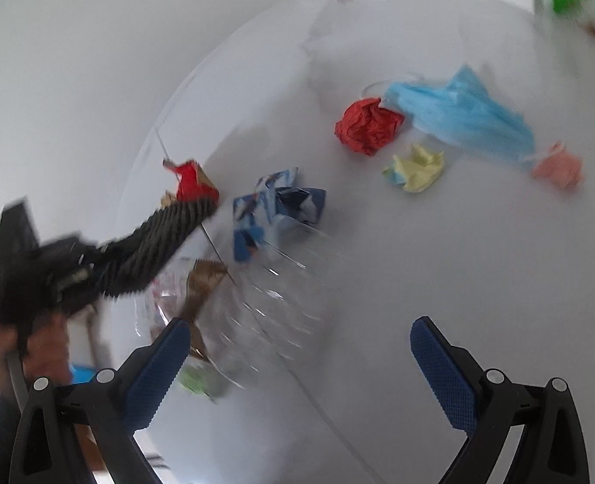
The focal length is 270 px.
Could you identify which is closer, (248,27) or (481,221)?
(481,221)

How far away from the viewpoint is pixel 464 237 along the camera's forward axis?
18.0cm

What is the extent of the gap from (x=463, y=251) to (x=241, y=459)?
26.7 cm

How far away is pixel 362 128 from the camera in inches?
8.82

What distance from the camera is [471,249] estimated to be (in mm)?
175

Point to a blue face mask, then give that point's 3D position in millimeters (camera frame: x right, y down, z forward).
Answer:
(461, 115), at (144, -112, 185)

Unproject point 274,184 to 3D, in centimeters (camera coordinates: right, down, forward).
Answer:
(-2.1, -5.3, 24.6)

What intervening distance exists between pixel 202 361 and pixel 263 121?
29.9 centimetres

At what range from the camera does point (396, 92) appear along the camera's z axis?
224mm

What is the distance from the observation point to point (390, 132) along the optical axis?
0.748 ft

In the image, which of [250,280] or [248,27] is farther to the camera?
[248,27]

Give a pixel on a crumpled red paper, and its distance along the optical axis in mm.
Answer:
(368, 126), 223 mm

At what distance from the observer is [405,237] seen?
202mm

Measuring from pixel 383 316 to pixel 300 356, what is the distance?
2.92 inches

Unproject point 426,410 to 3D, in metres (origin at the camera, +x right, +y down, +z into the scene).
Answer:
(0.092, 0.120, 0.148)

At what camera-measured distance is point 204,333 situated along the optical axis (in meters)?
0.254

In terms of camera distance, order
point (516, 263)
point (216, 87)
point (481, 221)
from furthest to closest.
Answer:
point (216, 87)
point (481, 221)
point (516, 263)

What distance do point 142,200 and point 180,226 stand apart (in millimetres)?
231

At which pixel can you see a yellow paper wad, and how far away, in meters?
[415, 167], 0.200 meters

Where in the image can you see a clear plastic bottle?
[283,302]

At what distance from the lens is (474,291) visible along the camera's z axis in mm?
164
